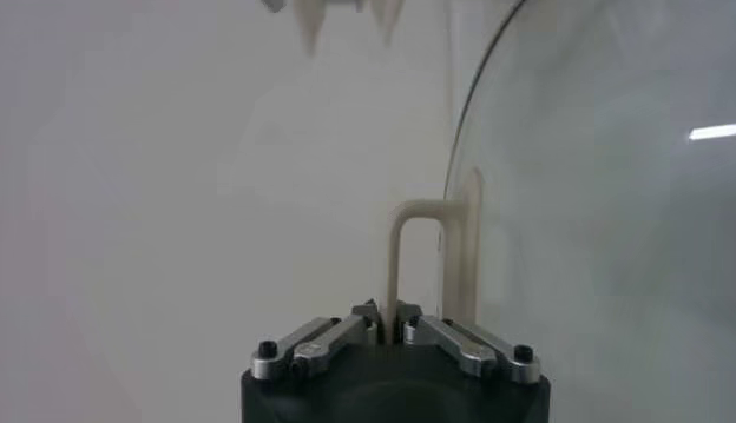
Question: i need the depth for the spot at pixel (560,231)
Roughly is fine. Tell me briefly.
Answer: Looks like 30 cm.

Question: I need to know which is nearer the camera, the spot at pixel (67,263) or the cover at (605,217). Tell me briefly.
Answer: The cover at (605,217), I think.

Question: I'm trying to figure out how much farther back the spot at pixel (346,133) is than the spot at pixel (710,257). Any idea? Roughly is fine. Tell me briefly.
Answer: Around 41 cm deeper.

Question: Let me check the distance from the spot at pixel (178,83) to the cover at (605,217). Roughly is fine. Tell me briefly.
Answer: Best guess: 58 cm.

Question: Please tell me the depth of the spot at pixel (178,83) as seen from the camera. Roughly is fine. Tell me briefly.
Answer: 58 cm or so.

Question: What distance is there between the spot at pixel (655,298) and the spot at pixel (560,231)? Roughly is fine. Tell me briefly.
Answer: Best guess: 10 cm.

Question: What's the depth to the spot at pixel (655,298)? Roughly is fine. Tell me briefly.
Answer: About 21 cm from the camera.

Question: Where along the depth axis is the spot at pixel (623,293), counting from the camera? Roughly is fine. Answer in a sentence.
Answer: It's 23 cm away.

